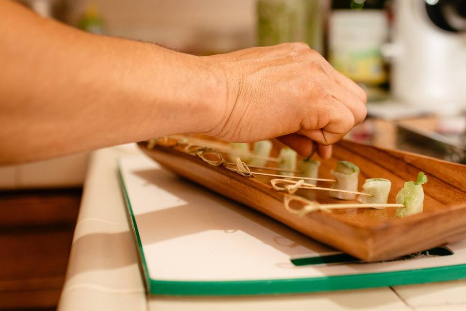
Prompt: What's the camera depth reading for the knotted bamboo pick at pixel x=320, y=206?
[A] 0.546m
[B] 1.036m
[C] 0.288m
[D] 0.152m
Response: A

